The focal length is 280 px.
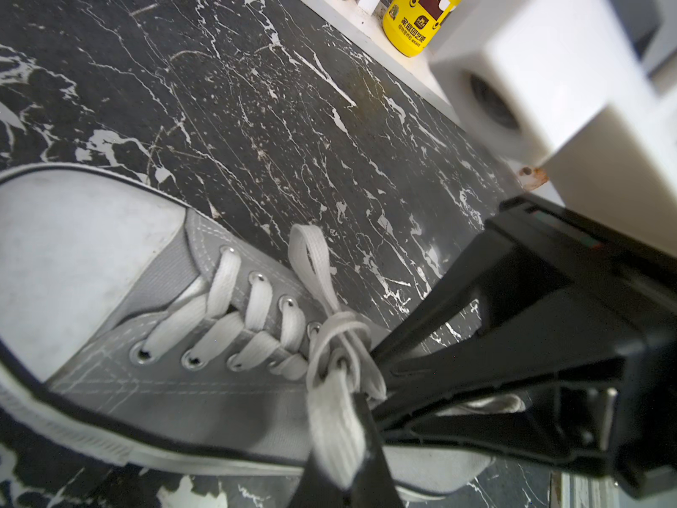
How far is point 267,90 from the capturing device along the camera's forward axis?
0.781 feet

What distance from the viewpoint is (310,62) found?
0.29 metres

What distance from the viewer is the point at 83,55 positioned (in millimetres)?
163

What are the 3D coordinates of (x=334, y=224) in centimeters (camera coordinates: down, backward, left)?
(-2.2, -22.1, 0.3)

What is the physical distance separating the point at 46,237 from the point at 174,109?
0.12 metres

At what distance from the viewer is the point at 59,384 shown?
0.296ft

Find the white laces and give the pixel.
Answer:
(258, 303)

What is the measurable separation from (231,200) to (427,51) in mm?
462

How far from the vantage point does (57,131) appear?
14.2 cm

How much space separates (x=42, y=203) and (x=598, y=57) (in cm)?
15.8

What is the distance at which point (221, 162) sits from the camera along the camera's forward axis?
0.19 meters

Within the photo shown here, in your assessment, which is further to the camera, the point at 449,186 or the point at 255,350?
the point at 449,186

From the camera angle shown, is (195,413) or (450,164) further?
(450,164)

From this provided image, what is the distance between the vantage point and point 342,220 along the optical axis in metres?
0.23

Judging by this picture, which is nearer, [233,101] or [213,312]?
[213,312]

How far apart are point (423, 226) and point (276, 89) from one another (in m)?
0.18

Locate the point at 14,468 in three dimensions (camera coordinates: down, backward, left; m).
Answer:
(0.066, -0.098, 0.106)

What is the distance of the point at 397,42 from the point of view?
15.44 inches
